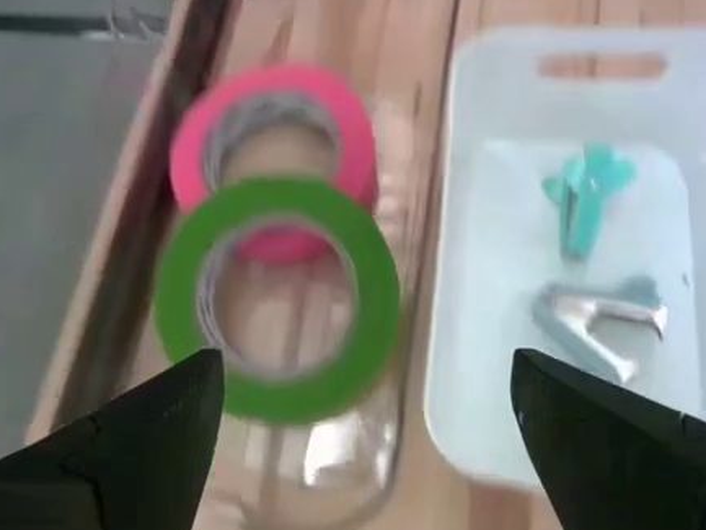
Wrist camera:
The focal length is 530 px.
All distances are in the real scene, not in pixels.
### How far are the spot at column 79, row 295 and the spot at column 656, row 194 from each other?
Somewhere around 33 centimetres.

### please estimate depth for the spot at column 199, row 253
Estimated at 27 centimetres.

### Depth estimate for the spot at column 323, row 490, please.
Approximately 26 centimetres.

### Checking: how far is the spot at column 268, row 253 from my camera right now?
Its depth is about 29 centimetres.

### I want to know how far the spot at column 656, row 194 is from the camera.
Roughly 29 centimetres from the viewpoint.

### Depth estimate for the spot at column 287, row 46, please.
Around 36 centimetres.

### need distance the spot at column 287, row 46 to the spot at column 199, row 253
Around 17 centimetres, point to point.

